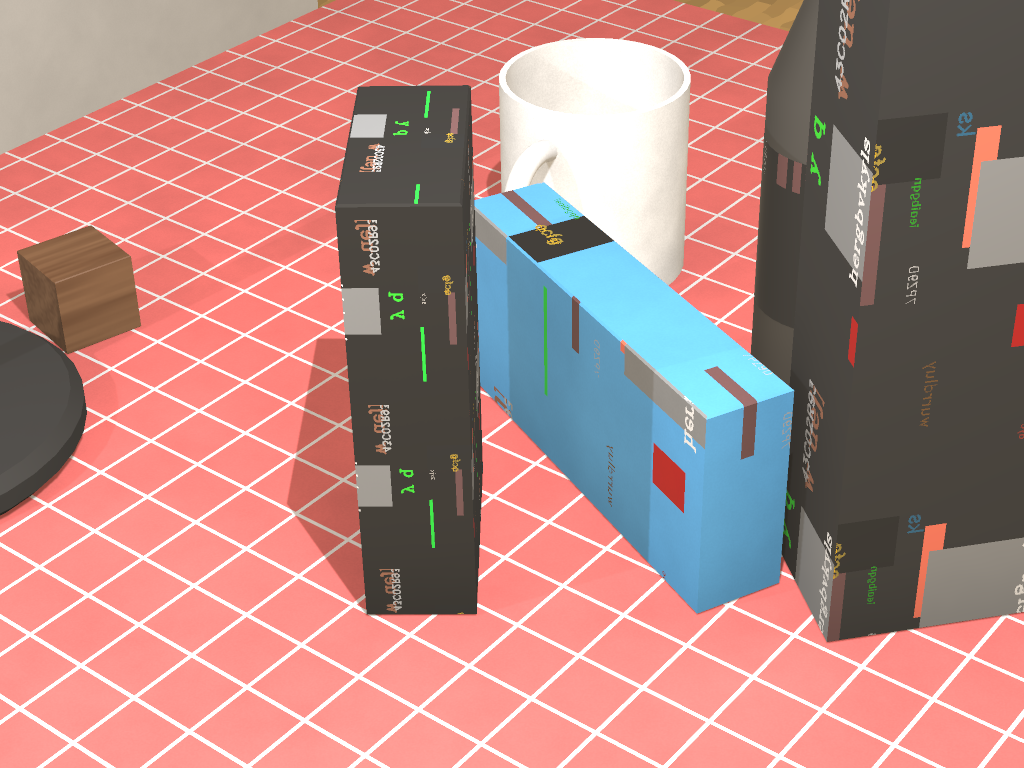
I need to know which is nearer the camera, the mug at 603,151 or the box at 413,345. the box
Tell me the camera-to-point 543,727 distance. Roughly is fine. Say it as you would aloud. sixty-four centimetres
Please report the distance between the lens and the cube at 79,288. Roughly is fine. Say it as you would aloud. eighty-three centimetres
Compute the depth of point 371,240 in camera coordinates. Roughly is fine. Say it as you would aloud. sixty-one centimetres
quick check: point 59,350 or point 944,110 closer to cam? point 944,110
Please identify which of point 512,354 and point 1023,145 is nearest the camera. point 1023,145
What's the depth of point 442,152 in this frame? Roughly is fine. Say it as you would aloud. sixty-three centimetres
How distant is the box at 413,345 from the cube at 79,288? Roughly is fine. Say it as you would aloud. twenty-six centimetres
